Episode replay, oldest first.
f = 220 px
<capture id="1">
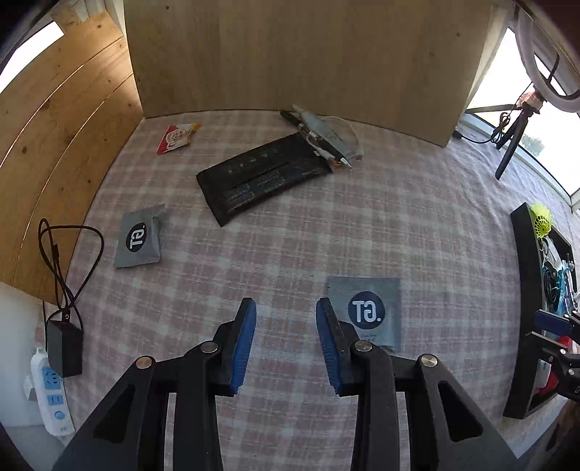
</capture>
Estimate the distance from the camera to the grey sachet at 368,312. Estimated at 19.1 cm.
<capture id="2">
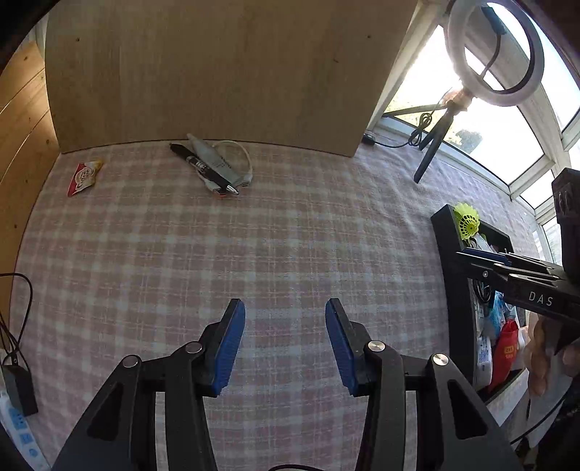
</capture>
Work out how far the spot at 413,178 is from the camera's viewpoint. It's about 36.7 cm away.
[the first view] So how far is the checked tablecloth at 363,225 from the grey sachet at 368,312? My estimate is 9.0 cm.
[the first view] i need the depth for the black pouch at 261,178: Looks like 23.0 cm.
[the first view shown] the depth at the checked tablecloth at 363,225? Estimated at 22.5 cm.
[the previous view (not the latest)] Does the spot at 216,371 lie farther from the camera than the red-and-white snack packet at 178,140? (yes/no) no
